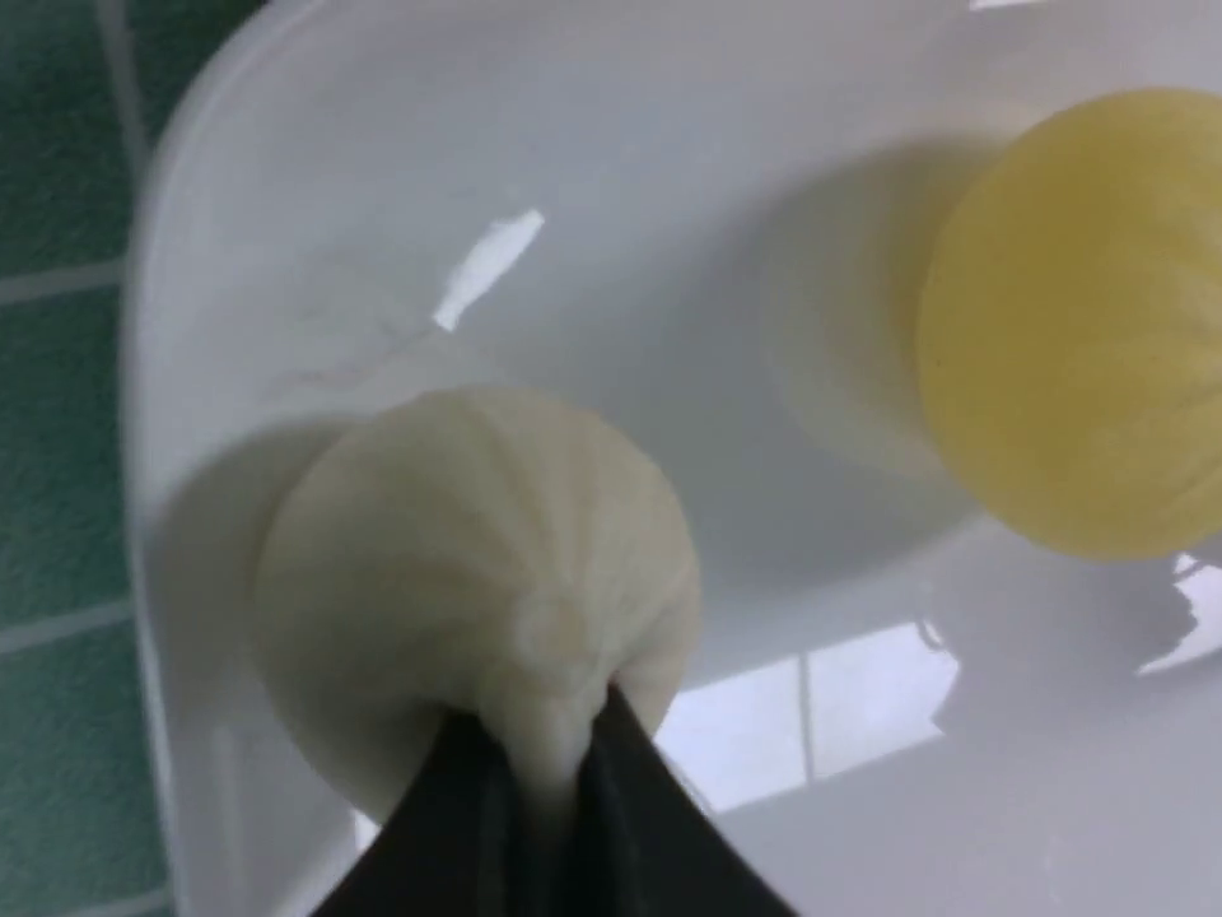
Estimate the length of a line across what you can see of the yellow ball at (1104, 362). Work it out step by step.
True size ≈ 5.3 cm
Opposite edges: (1104, 98), (1104, 558)
Size in pixels = 558 − 98 = 460 px
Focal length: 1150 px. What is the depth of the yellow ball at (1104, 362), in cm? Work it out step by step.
Depth = focal length × true size ÷ size in pixels = 1150 × 5.3 ÷ 460 = 13.2 cm
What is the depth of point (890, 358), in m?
0.155
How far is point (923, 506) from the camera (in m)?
0.164
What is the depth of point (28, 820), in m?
0.146
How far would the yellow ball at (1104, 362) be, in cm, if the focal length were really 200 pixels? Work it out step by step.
Depth = focal length × true size ÷ size in pixels = 200 × 5.3 ÷ 460 = 2.3 cm
